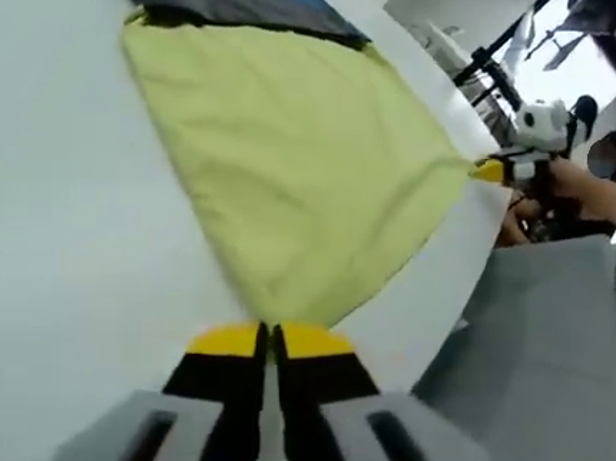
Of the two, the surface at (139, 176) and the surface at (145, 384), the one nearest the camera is the surface at (145, 384).
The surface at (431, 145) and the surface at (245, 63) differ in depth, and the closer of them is the surface at (245, 63).
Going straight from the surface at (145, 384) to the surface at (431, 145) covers 36 centimeters.
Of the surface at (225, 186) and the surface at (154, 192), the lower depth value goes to the surface at (154, 192).
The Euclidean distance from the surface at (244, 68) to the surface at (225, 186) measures 11 centimeters.
